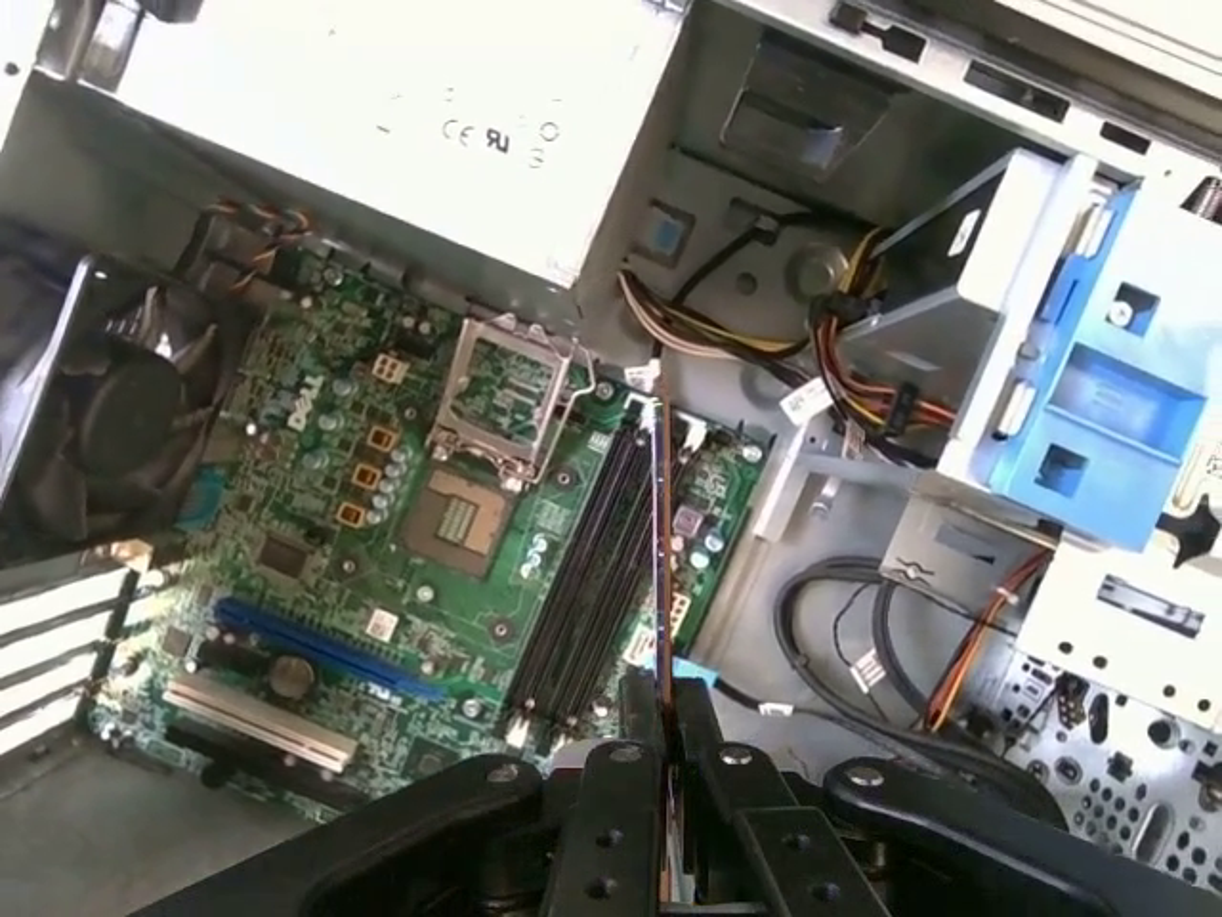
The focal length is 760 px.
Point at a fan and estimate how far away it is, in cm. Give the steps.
Position in the image: (142, 381)
Edge pixels: (74, 545), (178, 289)
Span in the image = sqrt((178 - 74)^2 + (545 - 289)^2) = 276 px
Real span ≈ 8.9 cm
Depth = focal length * real span / span in the image = 760 * 8.9 / 276 = 24.5 cm
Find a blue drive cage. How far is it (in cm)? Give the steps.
Position in the image: (1127, 333)
Edge pixels: (1052, 516), (1190, 215)
Span in the image = sqrt((1190 - 1052)^2 + (516 - 215)^2) = 331 px
Real span ≈ 8.0 cm
Depth = focal length * real span / span in the image = 760 * 8.0 / 331 = 18.4 cm
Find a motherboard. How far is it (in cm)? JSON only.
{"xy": [405, 587], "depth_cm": 34.3}
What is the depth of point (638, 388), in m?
0.345
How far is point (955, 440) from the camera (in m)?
0.193
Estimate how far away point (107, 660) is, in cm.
34.4
